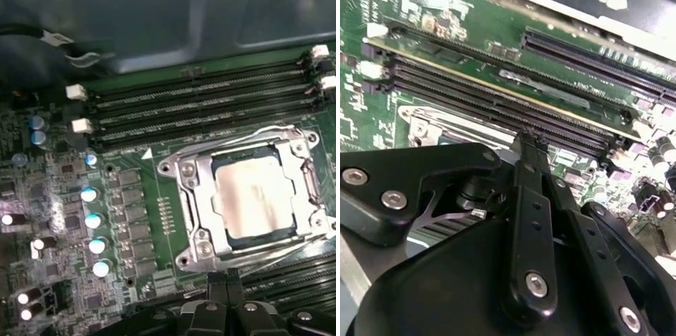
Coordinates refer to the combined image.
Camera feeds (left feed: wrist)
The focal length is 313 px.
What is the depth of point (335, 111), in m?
0.203
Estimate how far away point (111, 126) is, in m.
0.183
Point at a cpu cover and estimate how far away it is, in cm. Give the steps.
Pixel: (197, 200)
Edges: (234, 139), (264, 261)
Size in pixels = √((264 - 234)² + (261 - 139)²) = 126 px
Real size ≈ 7.4 cm
Depth = focal length · real size / size in pixels = 313 · 7.4 / 126 = 18.4 cm
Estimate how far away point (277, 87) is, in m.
0.199
